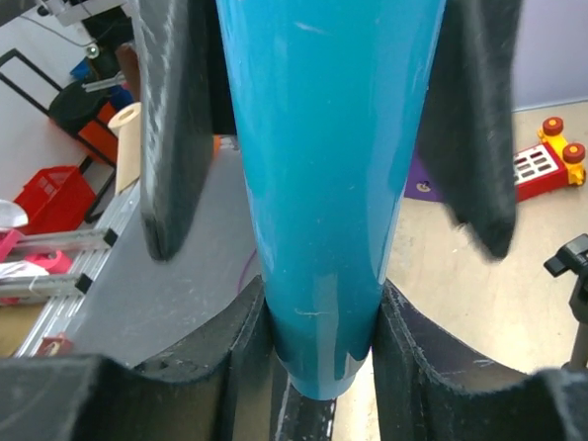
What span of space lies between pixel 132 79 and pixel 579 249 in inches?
50.56

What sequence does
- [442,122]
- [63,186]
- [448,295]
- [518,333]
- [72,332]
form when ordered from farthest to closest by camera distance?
[63,186], [72,332], [448,295], [518,333], [442,122]

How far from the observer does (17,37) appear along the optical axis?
233.2 cm

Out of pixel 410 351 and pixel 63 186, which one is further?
pixel 63 186

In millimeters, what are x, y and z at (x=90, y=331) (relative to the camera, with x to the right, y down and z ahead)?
(-339, 187, 741)

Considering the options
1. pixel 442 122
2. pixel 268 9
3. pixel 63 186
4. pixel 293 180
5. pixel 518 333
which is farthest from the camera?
pixel 63 186

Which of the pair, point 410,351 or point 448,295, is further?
point 448,295

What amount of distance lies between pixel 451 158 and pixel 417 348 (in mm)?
47

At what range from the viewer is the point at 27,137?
96.42 inches

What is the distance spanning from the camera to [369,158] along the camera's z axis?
3.12 inches

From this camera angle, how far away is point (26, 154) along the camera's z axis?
97.11 inches

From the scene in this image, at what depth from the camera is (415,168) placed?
0.630 m

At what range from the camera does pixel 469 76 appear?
95 millimetres

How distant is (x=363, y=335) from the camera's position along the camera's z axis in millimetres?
122

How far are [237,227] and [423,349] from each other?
690 mm

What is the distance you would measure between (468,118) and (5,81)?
2666 mm

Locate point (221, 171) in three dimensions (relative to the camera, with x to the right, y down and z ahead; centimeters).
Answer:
(-14.8, -10.1, 91.0)

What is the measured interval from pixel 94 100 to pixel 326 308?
7.682ft

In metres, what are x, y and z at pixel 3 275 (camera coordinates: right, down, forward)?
(-0.590, 0.112, 0.916)

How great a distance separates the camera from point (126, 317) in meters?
0.729

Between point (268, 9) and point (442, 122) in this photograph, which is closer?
point (268, 9)

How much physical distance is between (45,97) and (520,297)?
261.6 cm

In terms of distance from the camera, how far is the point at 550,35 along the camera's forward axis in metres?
0.661
